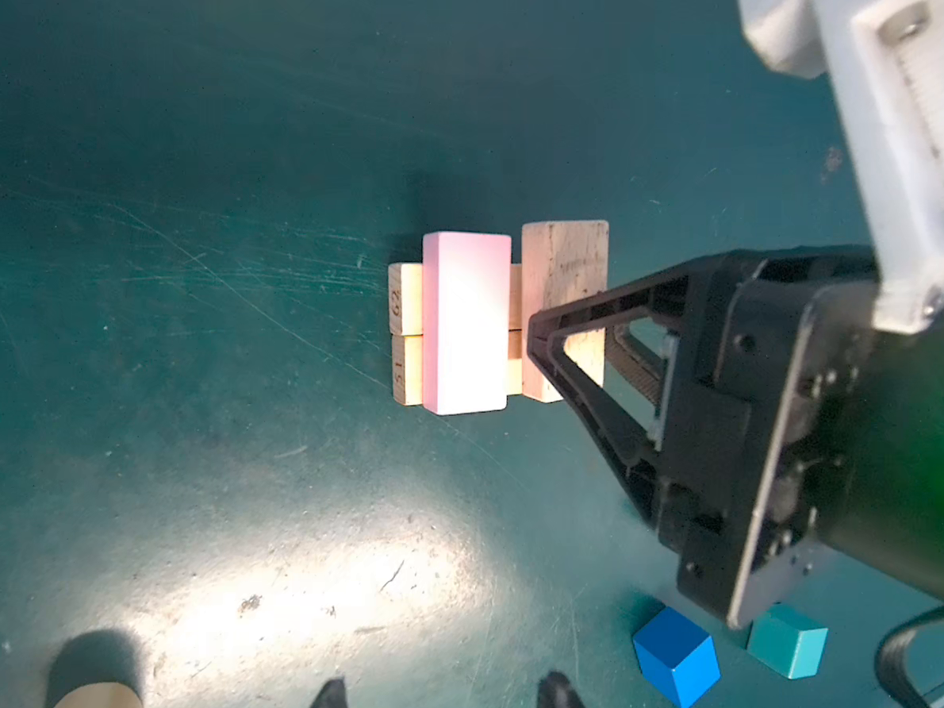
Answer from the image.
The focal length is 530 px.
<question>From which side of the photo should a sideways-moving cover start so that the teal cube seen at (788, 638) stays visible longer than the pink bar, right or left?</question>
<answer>left</answer>
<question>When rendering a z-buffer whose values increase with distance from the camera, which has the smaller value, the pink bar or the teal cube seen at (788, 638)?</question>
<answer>the pink bar</answer>
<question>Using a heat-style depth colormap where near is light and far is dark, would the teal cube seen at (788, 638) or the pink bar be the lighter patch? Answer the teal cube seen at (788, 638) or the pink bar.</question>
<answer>the pink bar</answer>
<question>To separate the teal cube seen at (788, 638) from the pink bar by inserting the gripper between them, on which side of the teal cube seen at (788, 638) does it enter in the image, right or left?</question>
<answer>left</answer>
